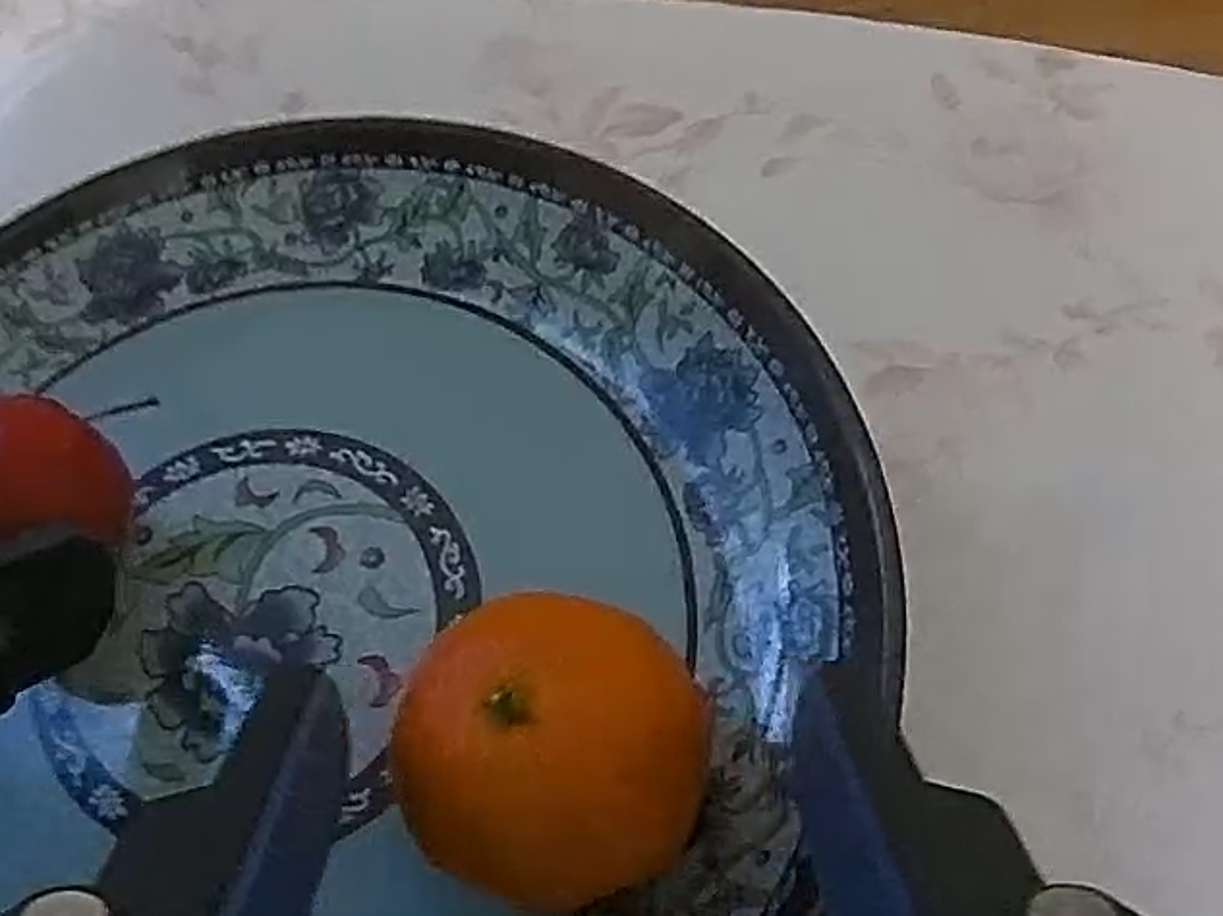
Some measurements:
(1) If the orange located at <557, 752> is handed over to where the red apple sits, which way does it travel in the image, right or left? Format: JSON
Solution: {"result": "left"}
(2) In this frame rotated by 180 degrees, is the red apple to the left or right of the orange located at <557, 752>? Format: JSON
Solution: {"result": "right"}
(3) To move the blue floral plate located at <383, 211> away from the middle of the image, do I slide it left or right? Format: JSON
Solution: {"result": "left"}
(4) Viewing this photo on a small screen that starts at the top and scrolls down, which of the red apple or the orange located at <557, 752> comes into view first? Format: JSON
Solution: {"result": "the red apple"}
